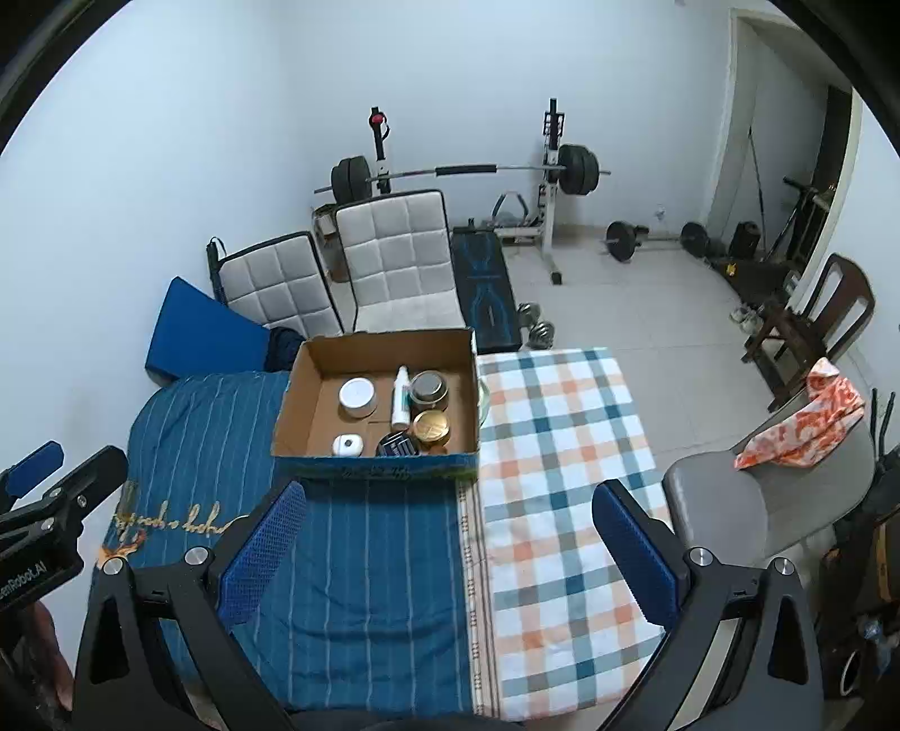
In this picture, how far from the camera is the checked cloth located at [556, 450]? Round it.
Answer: 57cm
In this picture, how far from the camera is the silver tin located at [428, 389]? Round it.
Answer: 59cm
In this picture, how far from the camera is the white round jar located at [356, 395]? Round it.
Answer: 62cm
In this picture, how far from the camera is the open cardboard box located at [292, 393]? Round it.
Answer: 58cm
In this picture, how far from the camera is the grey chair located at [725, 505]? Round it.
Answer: 69cm
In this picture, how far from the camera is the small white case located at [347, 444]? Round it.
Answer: 58cm
